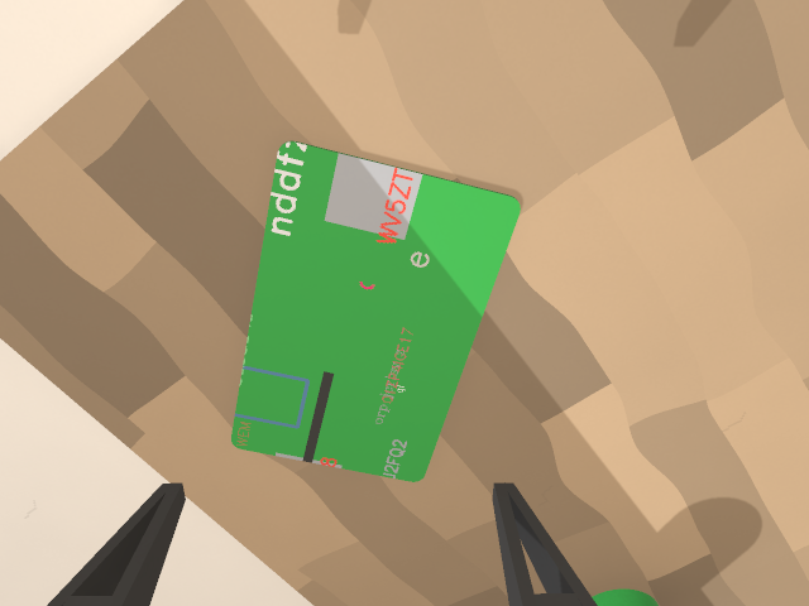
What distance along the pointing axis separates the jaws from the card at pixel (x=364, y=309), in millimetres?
44 mm
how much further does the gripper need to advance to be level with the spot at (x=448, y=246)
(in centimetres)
4.3 cm
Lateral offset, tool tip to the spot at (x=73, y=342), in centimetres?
left: 6.9 cm
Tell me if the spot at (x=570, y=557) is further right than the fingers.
yep
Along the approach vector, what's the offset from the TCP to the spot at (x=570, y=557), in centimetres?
4.4 cm
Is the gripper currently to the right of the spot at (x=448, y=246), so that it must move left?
nope
